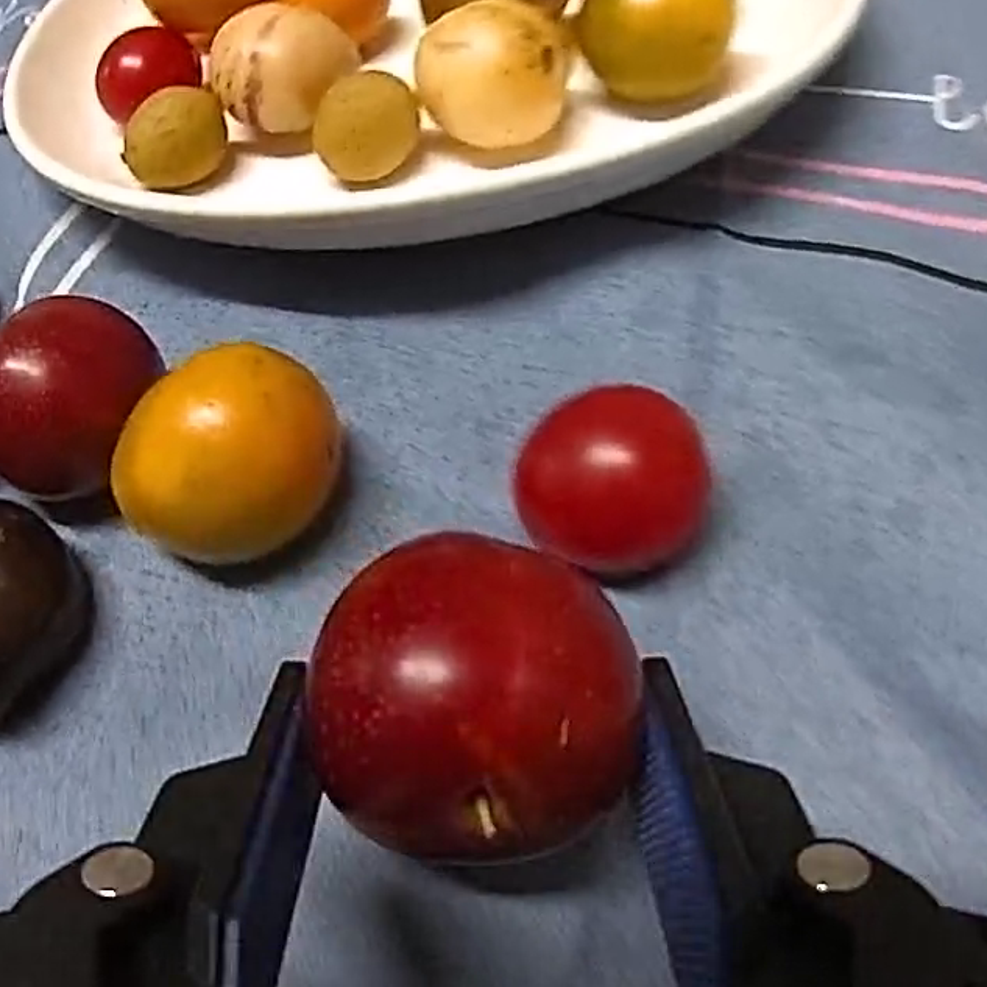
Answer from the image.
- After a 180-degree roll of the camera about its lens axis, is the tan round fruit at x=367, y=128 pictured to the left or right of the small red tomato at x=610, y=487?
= right
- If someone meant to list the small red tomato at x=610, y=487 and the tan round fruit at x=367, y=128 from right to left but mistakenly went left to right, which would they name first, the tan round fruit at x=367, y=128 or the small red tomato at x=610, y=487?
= the tan round fruit
